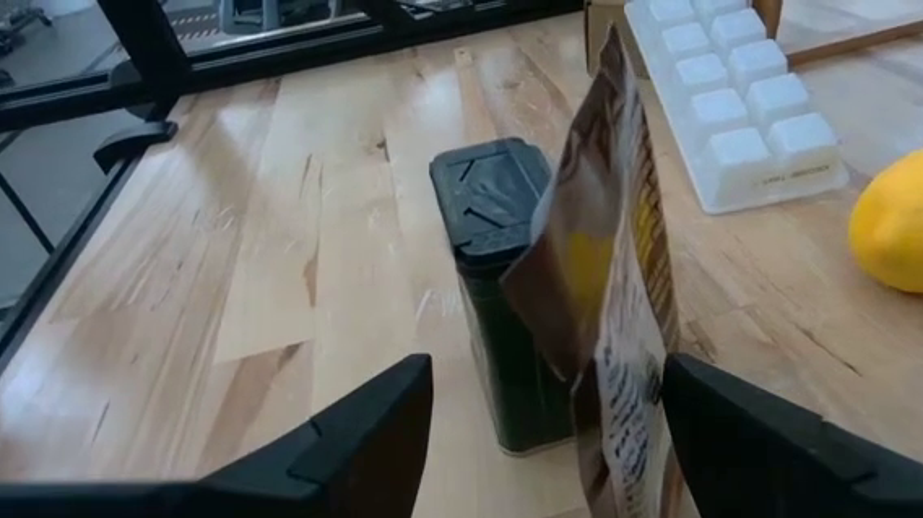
<question>With view-space z negative in front of the camera, would the packet located at column 589, row 284 or the black lid located at column 491, row 177 have a z of greater magnitude? Select the black lid located at column 491, row 177 or the packet located at column 589, row 284.
(a) the black lid (b) the packet</question>
<answer>(a)</answer>
<question>Suppose a radar at the camera lens pinged once. Would the echo off the black lid located at column 491, row 177 arrive before the echo off the packet located at column 589, row 284?
(a) yes (b) no</question>
<answer>(b)</answer>
<question>Reading the photo row by row from the bottom, which of the packet located at column 589, row 284 or the black lid located at column 491, row 177 would you reach first?
(a) the packet (b) the black lid</question>
<answer>(a)</answer>
